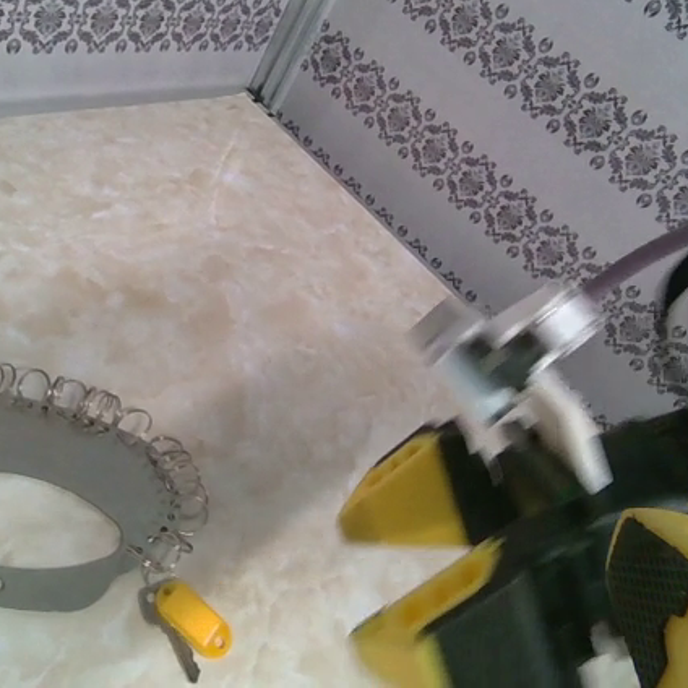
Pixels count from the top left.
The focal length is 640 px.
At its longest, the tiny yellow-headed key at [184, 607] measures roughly 5 centimetres.
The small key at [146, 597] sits 34 centimetres from the camera.
